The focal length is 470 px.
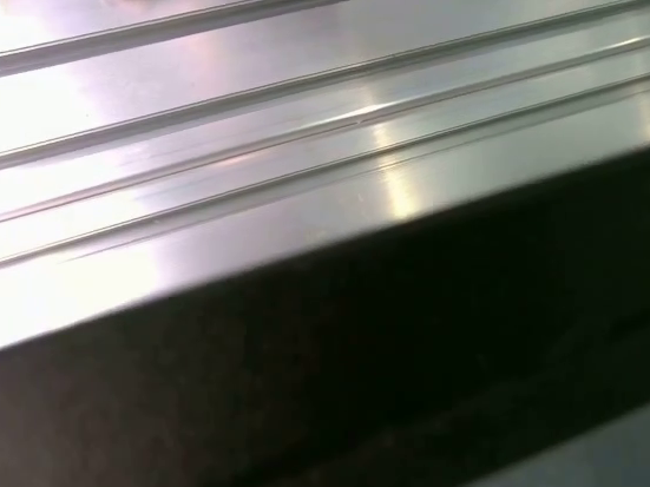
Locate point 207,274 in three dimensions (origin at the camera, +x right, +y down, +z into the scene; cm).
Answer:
(-4.5, 1.2, 18.2)

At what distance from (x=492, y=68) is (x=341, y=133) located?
8.1cm

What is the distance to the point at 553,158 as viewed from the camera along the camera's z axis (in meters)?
0.21

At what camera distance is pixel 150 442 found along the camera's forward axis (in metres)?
0.15

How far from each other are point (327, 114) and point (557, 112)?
108mm

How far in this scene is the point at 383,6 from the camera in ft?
0.71

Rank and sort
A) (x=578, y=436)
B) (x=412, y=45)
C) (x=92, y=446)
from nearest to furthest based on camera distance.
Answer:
(x=92, y=446)
(x=578, y=436)
(x=412, y=45)

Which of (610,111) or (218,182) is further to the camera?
(610,111)

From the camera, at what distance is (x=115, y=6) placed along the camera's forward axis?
20.1 cm

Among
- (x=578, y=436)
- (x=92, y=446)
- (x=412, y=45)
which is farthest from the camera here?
(x=412, y=45)

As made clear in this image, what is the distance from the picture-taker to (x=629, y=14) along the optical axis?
235 mm

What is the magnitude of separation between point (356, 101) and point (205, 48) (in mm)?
68

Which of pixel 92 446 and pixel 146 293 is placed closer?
pixel 92 446

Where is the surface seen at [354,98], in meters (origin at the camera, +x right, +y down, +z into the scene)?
(0.013, -0.064, 0.209)

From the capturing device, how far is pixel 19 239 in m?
0.18

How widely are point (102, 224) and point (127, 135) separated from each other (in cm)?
3.8

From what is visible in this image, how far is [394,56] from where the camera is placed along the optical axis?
21.5 cm

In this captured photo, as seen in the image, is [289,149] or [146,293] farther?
[289,149]

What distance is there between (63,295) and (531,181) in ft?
0.64

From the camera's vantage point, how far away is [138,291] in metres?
0.18

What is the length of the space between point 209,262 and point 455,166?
11.2 centimetres

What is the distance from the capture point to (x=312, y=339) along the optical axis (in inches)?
6.62

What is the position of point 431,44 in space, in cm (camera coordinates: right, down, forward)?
(4.9, -9.2, 21.8)
